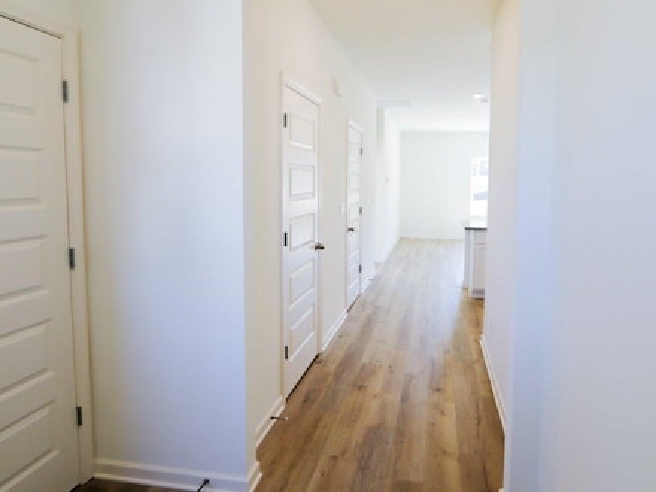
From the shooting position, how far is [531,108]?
1.96m

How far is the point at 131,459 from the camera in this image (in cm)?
257

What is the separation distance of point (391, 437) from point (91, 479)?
4.96 feet

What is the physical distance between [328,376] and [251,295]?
169cm

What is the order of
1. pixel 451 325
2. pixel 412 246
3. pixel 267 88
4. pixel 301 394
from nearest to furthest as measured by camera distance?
pixel 267 88 < pixel 301 394 < pixel 451 325 < pixel 412 246

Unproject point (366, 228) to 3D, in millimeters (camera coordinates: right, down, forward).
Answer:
(519, -228, 7108)

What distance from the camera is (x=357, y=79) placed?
5869 millimetres

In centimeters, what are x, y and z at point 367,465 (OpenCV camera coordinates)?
(20, 111, 266)

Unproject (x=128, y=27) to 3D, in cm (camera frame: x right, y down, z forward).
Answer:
(-85, -94, 238)

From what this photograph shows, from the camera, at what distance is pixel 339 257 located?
5.11m

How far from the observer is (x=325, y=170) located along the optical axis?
14.4 feet

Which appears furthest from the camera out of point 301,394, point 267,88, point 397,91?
point 397,91

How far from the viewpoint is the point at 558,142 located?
189cm

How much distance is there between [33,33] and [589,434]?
96.4 inches

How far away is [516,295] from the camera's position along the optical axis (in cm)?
203

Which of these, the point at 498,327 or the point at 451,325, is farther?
the point at 451,325

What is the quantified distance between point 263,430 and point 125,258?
3.91 feet

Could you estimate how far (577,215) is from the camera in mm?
1661

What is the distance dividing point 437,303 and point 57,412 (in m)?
4.56

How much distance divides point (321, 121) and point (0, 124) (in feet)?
8.09

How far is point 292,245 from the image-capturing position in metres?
3.48

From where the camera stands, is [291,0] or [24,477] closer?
[24,477]

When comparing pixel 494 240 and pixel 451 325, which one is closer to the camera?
pixel 494 240
